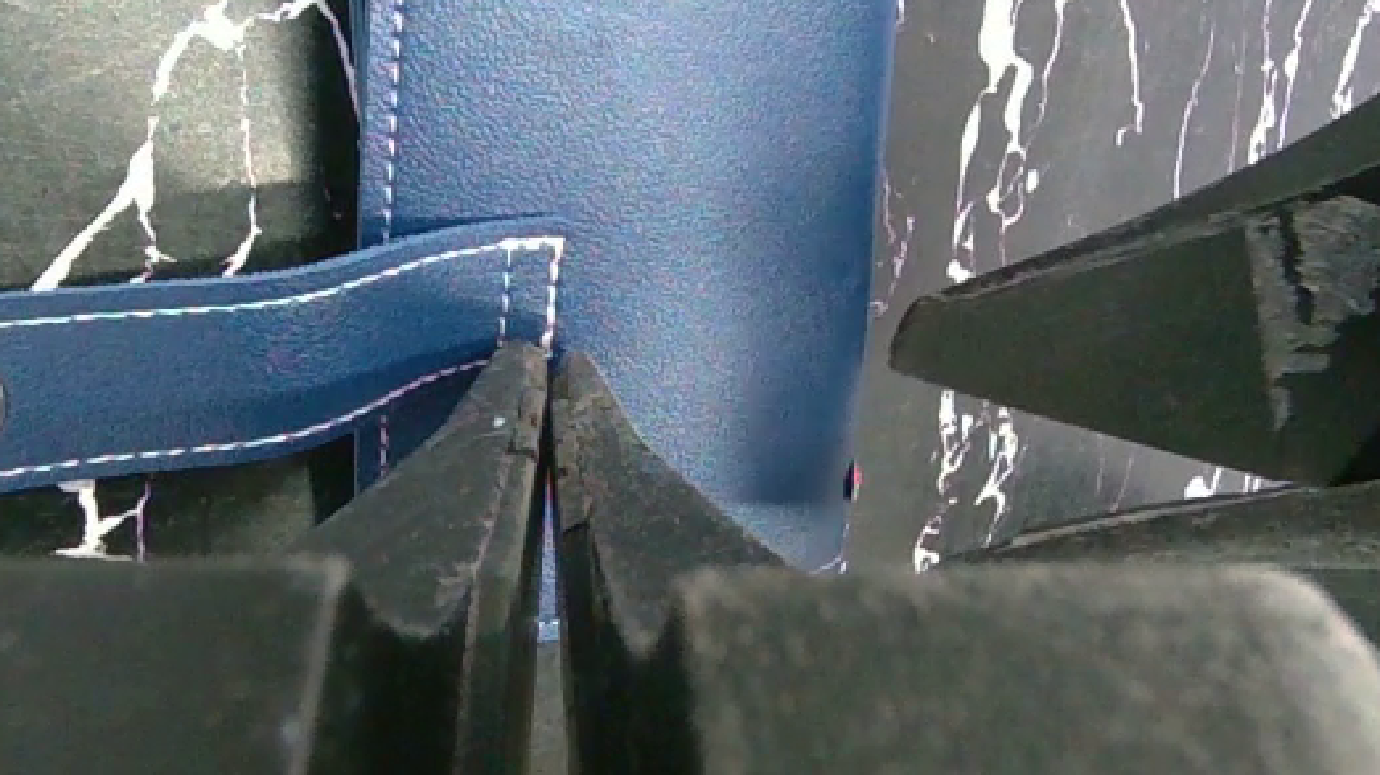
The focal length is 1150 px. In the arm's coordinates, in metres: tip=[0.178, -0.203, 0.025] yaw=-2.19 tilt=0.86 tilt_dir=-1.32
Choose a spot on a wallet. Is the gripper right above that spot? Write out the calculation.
Wallet: at (622, 27)
Going straight down, the gripper lands at: (475, 339)
Gap right in the image ≈ 0.008 m
Gap up in the image ≈ 0.044 m
Image right, in the arm's axes = (cos(yaw), sin(yaw)) = (cos(-2.19), sin(-2.19)) = (-0.580, -0.814)
Image up, in the arm's axes = (-sin(yaw), cos(yaw)) = (0.814, -0.580)
Move = gap right × image right + gap up × image up = 0.008 × (-0.580, -0.814) + 0.044 × (0.814, -0.580) = (0.031, -0.032) m
Target = tip + move = (0.178, -0.203) + (0.031, -0.032) = (0.209, -0.235) m
Distance to move = √(0.031² + (-0.032)²) = 0.045 m
Lined up (within 0.02 m)? 0.045 ≥ 0.02, so no
